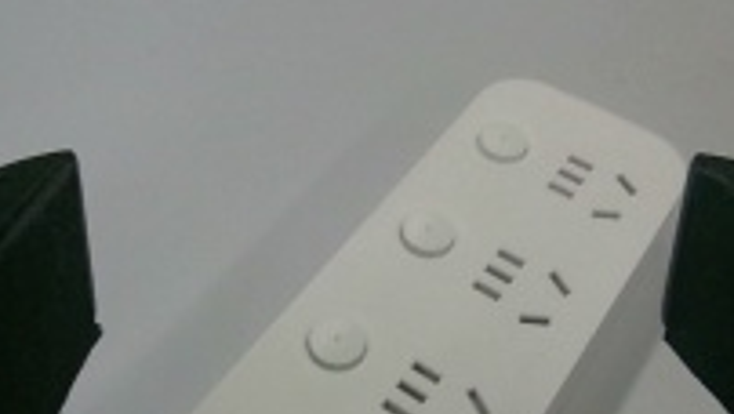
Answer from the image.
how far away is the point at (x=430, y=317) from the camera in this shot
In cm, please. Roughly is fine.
20
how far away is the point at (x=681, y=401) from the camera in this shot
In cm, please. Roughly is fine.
22
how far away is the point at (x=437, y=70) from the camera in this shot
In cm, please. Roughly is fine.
31
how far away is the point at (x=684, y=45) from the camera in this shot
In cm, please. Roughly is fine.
32
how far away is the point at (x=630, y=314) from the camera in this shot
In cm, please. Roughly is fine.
24
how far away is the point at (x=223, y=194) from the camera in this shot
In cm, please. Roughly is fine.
27
